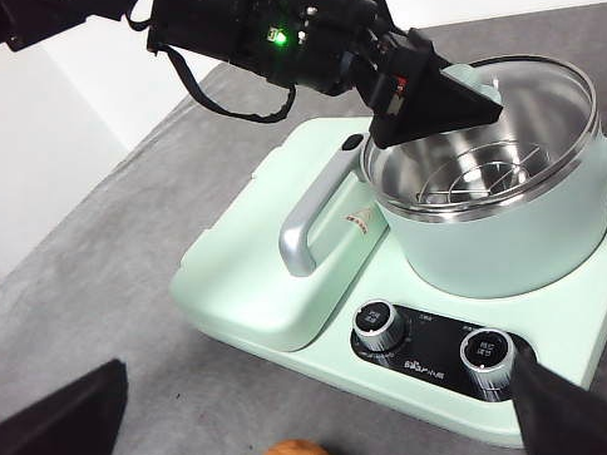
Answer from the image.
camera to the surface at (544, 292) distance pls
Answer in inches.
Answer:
Depth: 14.7 inches.
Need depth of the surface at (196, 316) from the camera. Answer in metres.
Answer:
It's about 0.502 metres away.
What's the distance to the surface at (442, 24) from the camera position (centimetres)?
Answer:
It's 83.5 centimetres away.
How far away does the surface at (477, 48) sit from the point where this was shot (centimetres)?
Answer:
Its depth is about 73.9 centimetres.
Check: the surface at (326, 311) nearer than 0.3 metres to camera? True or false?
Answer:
False
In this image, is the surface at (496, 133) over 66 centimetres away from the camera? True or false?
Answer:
False
